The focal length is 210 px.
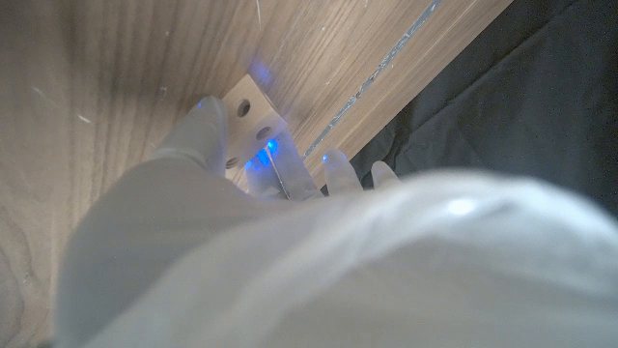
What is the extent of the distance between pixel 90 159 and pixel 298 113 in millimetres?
158

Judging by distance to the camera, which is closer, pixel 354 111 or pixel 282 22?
pixel 282 22

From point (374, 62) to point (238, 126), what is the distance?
0.563ft

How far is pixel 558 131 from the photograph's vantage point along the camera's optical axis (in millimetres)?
365

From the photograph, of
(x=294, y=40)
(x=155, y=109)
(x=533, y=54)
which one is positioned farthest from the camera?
(x=533, y=54)

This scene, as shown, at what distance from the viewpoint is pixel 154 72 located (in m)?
0.10

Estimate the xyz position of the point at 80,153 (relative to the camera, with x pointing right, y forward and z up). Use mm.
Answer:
(-116, 112, 13)

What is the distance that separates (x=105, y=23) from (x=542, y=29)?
57.8 centimetres

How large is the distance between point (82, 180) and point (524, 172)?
598 millimetres

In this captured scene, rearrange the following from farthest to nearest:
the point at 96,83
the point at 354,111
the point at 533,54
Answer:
the point at 533,54, the point at 354,111, the point at 96,83

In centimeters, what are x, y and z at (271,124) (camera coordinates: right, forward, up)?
(-2.2, 14.3, 3.4)

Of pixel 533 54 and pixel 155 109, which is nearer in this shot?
pixel 155 109

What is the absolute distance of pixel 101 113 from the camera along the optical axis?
0.338ft

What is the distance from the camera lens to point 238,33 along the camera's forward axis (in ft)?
0.37

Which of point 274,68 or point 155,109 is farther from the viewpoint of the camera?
point 274,68

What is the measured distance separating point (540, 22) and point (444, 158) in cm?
24.2

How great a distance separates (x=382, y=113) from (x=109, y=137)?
399 mm

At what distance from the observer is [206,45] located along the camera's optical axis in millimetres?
109

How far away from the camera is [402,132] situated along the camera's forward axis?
0.49 meters

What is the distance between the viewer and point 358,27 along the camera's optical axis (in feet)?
0.56

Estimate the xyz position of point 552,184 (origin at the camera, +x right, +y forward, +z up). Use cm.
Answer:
(43.8, 37.9, -0.7)

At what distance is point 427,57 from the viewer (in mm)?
322

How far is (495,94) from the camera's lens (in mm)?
400
